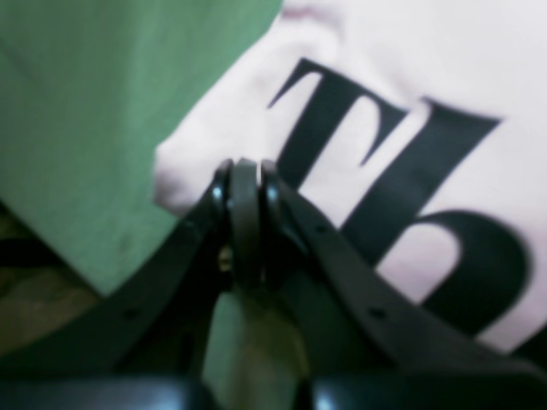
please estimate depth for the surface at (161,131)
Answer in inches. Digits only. 6.0
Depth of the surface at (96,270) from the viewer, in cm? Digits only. 15.0
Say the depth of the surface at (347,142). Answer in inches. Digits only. 5.5
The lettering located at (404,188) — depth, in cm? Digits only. 13.3
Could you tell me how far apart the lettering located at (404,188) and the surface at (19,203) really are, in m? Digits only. 0.195
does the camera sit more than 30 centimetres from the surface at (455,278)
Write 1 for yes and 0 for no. 0
